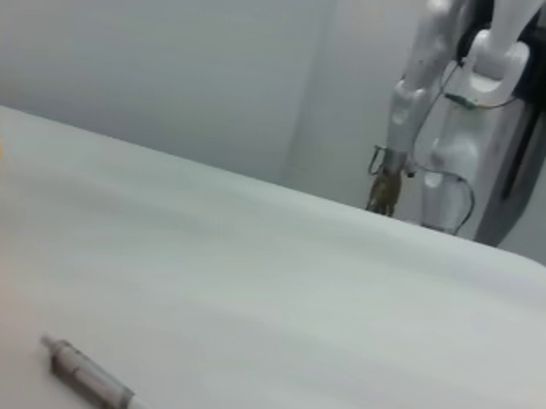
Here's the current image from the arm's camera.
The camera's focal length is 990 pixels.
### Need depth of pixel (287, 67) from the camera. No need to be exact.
about 87 cm

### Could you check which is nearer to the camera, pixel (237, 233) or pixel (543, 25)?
pixel (237, 233)

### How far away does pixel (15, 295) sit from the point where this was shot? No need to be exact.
about 50 cm

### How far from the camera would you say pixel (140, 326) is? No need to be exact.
about 50 cm

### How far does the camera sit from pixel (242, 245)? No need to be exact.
about 66 cm

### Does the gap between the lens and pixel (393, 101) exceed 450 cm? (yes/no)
no

